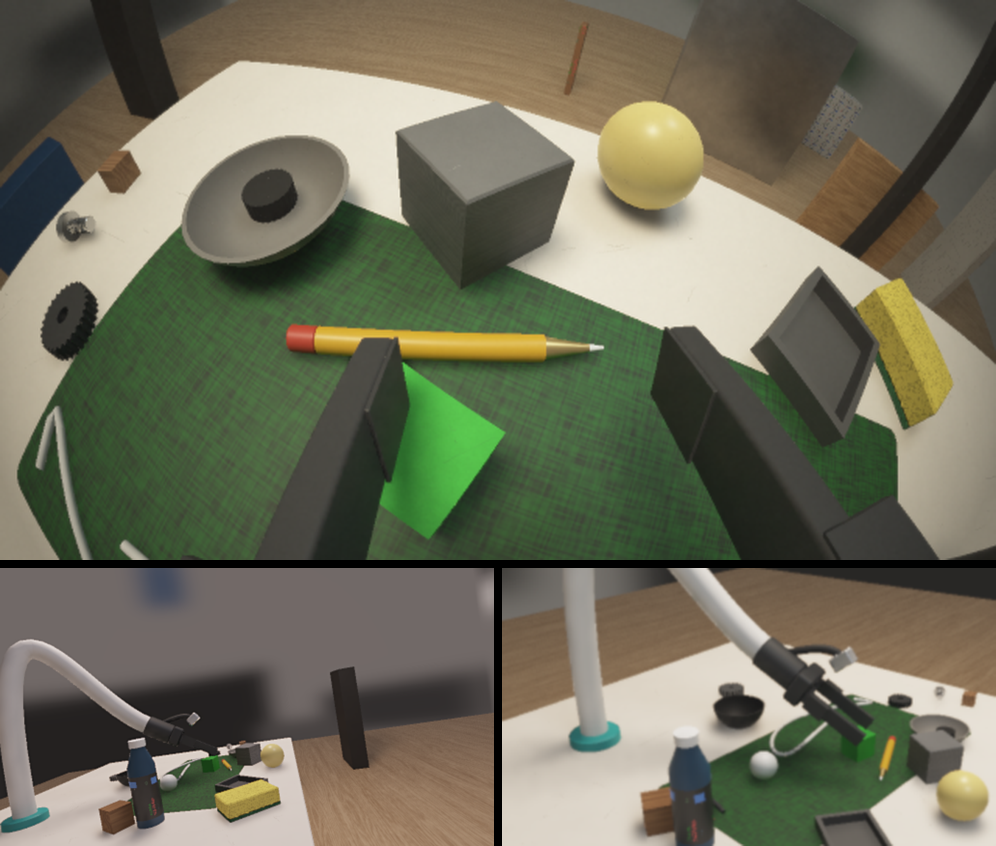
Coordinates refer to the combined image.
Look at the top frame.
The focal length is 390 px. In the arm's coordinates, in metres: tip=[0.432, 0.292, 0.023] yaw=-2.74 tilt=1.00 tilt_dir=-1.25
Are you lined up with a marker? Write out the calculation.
Marker: at (437, 344)
Where the gripper would land if lowered straight down: (504, 425)
Gap right in the picture: about -0.027 m
Gap up in the picture: about 0.030 m
Picture right, in the arm's axes = (cos(yaw), sin(yaw)) = (cos(-2.74), sin(-2.74)) = (-0.920, -0.391)
Picture up, in the arm's axes = (-sin(yaw), cos(yaw)) = (0.391, -0.920)
Move = gap right * picture right + gap up * picture up = -0.027 * (-0.920, -0.391) + 0.030 * (0.391, -0.920) = (0.037, -0.017) m
Target = tip + move = (0.432, 0.292) + (0.037, -0.017) = (0.469, 0.275) m
Length of the move = sqrt(0.037^2 + (-0.017)^2) = 0.041 m
Lined up (within 0.02 m)? 0.041 >= 0.02, so no
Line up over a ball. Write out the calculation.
Ball: at (650, 156)
Where the gripper would land if lowered straight down: (504, 425)
Gap right in the picture: about 0.076 m
Gap up in the picture: about 0.121 m
Picture right, in the arm's axes = (cos(yaw), sin(yaw)) = (cos(-2.74), sin(-2.74)) = (-0.920, -0.391)
Picture up, in the arm's axes = (-sin(yaw), cos(yaw)) = (0.391, -0.920)
Move = gap right * picture right + gap up * picture up = 0.076 * (-0.920, -0.391) + 0.121 * (0.391, -0.920) = (-0.023, -0.141) m
Target = tip + move = (0.432, 0.292) + (-0.023, -0.141) = (0.409, 0.151) m
Length of the move = sqrt((-0.023)^2 + (-0.141)^2) = 0.143 m
Lined up before moving (within 0.02 m)? 0.143 >= 0.02, so no
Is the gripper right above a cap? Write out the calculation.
Cap: at (270, 194)
Where the gripper would land if lowered straight down: (504, 425)
Gap right in the picture: about -0.126 m
Gap up in the picture: about 0.109 m
Picture right, in the arm's axes = (cos(yaw), sin(yaw)) = (cos(-2.74), sin(-2.74)) = (-0.920, -0.391)
Picture up, in the arm's axes = (-sin(yaw), cos(yaw)) = (0.391, -0.920)
Move = gap right * picture right + gap up * picture up = -0.126 * (-0.920, -0.391) + 0.109 * (0.391, -0.920) = (0.159, -0.051) m
Target = tip + move = (0.432, 0.292) + (0.159, -0.051) = (0.591, 0.241) m
Length of the move = sqrt(0.159^2 + (-0.051)^2) = 0.167 m
Lined up (within 0.02 m)? 0.167 >= 0.02, so no
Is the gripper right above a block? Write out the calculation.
Block: at (479, 189)
Where the gripper would land if lowered straight down: (504, 425)
Gap right in the picture: about -0.014 m
Gap up in the picture: about 0.072 m
Picture right, in the arm's axes = (cos(yaw), sin(yaw)) = (cos(-2.74), sin(-2.74)) = (-0.920, -0.391)
Picture up, in the arm's axes = (-sin(yaw), cos(yaw)) = (0.391, -0.920)
Move = gap right * picture right + gap up * picture up = -0.014 * (-0.920, -0.391) + 0.072 * (0.391, -0.920) = (0.041, -0.061) m
Target = tip + move = (0.432, 0.292) + (0.041, -0.061) = (0.473, 0.231) m
Length of the move = sqrt(0.041^2 + (-0.061)^2) = 0.073 m
Lined up (within 0.02 m)? 0.073 >= 0.02, so no
